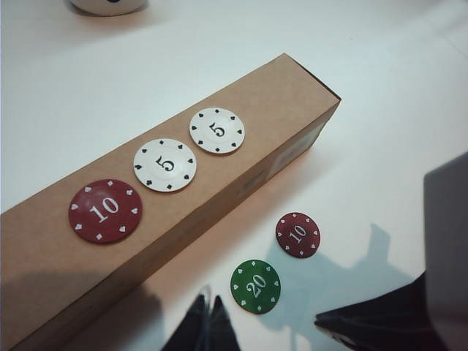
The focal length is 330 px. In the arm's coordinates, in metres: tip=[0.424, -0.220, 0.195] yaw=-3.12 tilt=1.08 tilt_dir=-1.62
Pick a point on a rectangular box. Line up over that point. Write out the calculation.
Rectangular box: pixel (183, 212)
Going straight down, the gripper lands: below the image
Offset right in the image ≈ -0.015 m
Offset up in the image ≈ 0.069 m
Image right, in the arm's axes = (cos(yaw), sin(yaw)) = (cos(-3.12), sin(-3.12)) = (-1.000, -0.022)
Image up, in the arm's axes = (-sin(yaw), cos(yaw)) = (0.022, -1.000)
Move = offset right × image right + offset up × image up = -0.015 × (-1.000, -0.022) + 0.069 × (0.022, -1.000) = (0.017, -0.069) m
Target = tip + move = (0.424, -0.220) + (0.017, -0.069) = (0.441, -0.289) m
Length of the move = √(0.017² + (-0.069)²) = 0.071 m
Lined up to begin with (within 0.02 m)? 0.071 ≥ 0.02, so no
